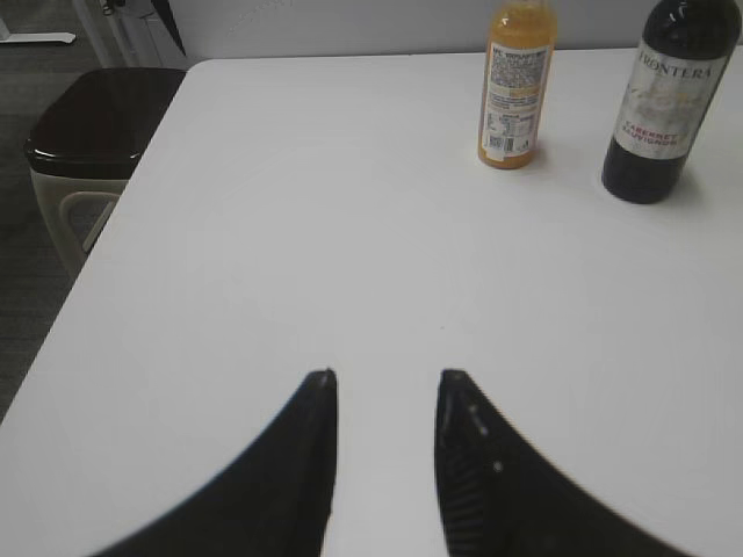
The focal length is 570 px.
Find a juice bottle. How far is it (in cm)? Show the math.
Pixel: (517, 85)
Endpoints: (484, 79), (545, 88)
Size in the image = √((545 − 484)² + (88 − 79)²) = 62 px
Actual size ≈ 4.4 cm
Distance = focal length × actual size ÷ size in the image = 570 × 4.4 ÷ 62 = 40.5 cm
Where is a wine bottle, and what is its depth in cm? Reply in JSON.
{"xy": [668, 98], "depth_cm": 36.9}
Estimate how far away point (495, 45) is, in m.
0.399
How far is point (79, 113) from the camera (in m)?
0.835
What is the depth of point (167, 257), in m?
0.416
